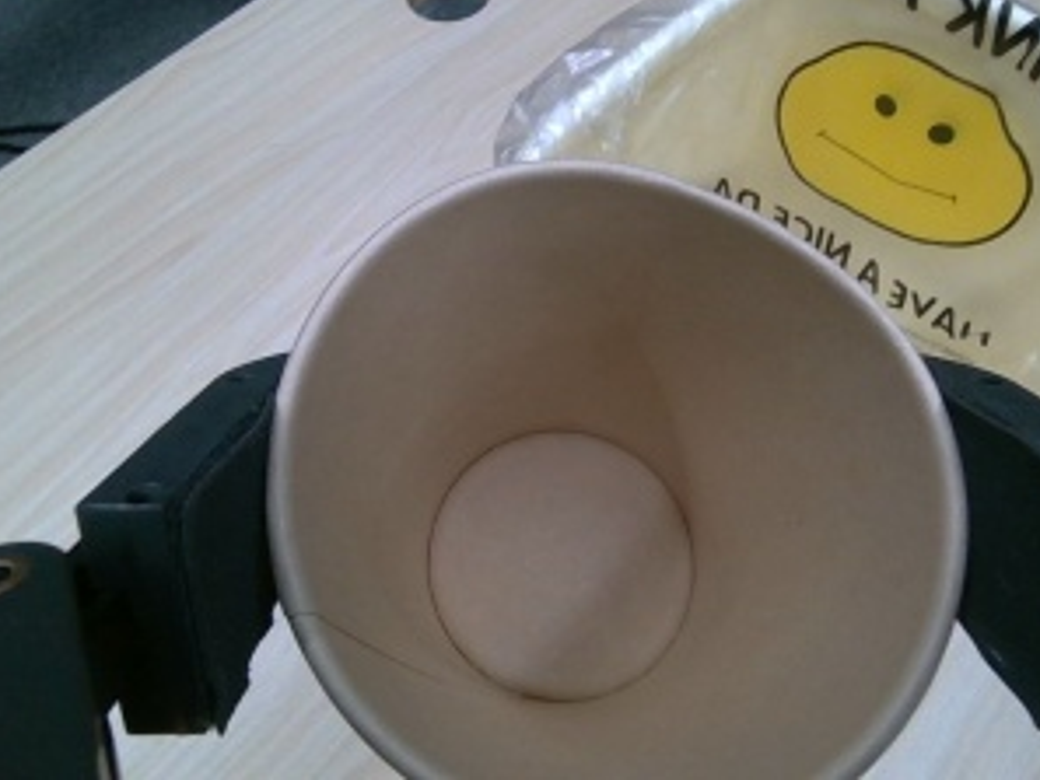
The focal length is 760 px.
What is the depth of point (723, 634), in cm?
11.2
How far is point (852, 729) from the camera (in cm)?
7.2
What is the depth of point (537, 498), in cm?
15.0
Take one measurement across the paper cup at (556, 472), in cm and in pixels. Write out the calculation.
Real size: about 7.1 cm
Edge pixels: (274, 472), (957, 472)
Apparent size = 957 - 274 = 683 px
